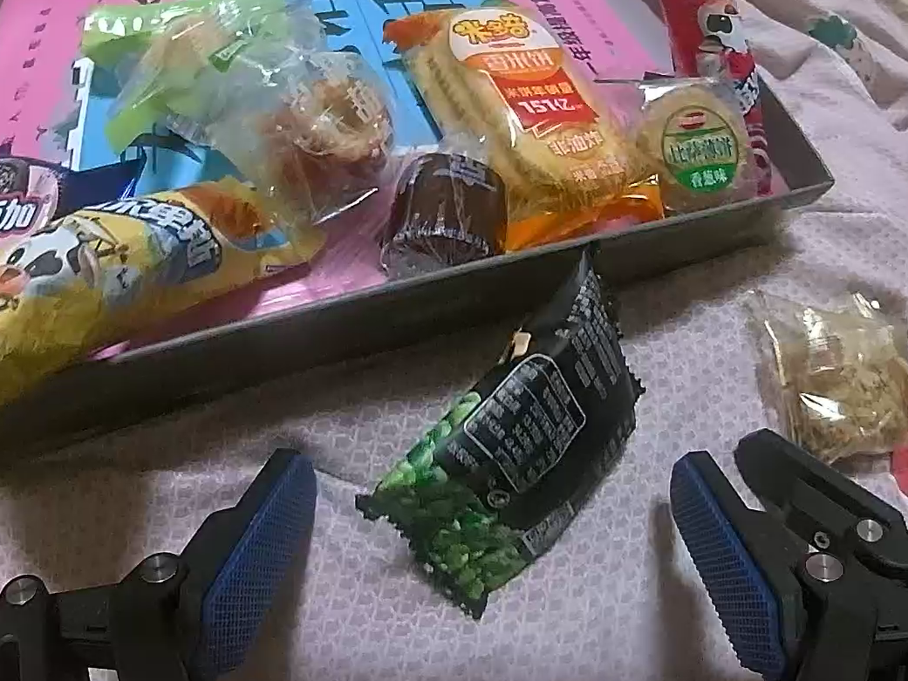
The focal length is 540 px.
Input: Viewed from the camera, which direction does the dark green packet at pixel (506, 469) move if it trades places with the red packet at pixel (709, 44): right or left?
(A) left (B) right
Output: B
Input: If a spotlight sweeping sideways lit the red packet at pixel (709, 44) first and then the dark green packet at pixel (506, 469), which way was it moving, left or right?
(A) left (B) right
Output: A
